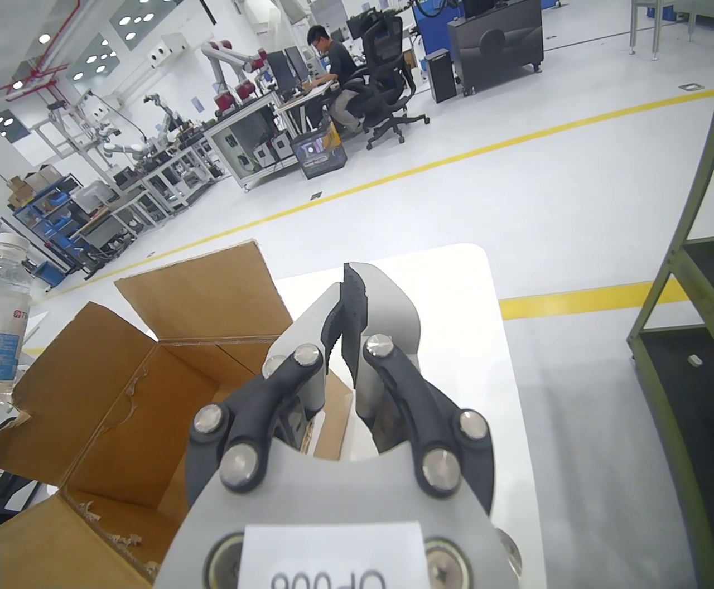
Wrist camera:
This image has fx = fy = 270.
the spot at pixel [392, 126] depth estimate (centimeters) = 277
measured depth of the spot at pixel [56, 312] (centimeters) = 384
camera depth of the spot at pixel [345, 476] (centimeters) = 6
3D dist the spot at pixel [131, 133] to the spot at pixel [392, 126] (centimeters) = 517
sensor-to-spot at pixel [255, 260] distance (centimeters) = 27
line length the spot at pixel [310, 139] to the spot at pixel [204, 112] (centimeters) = 370
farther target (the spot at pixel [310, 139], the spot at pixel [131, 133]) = spot at pixel [131, 133]
